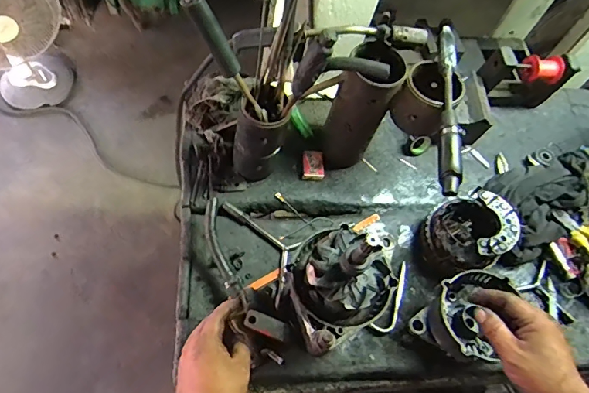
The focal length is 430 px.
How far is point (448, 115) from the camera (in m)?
0.597
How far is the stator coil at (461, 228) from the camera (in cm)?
72.4
